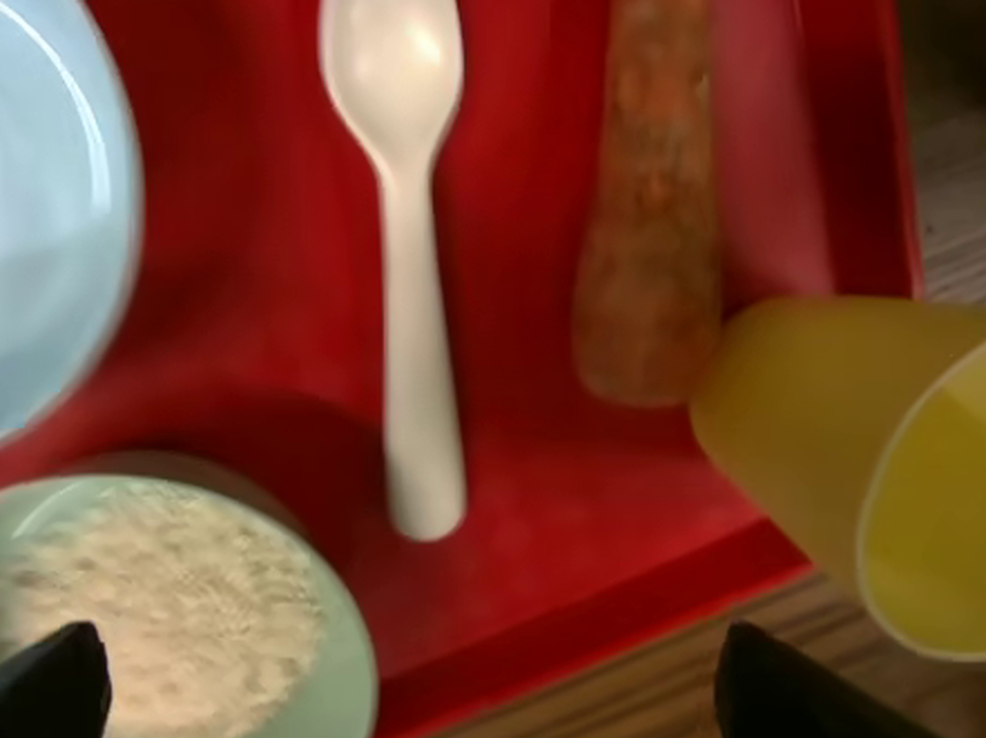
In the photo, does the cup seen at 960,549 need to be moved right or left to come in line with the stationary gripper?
Left.
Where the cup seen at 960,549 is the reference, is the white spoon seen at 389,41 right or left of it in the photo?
Left.
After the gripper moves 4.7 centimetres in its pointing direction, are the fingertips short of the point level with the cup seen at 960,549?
Yes.
